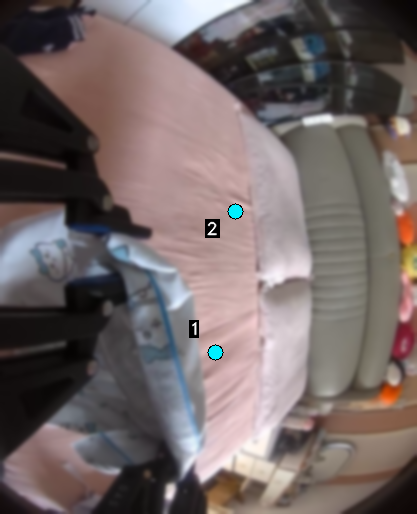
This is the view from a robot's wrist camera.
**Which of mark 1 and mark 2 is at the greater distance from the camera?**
mark 2

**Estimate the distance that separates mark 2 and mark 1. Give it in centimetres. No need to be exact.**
35

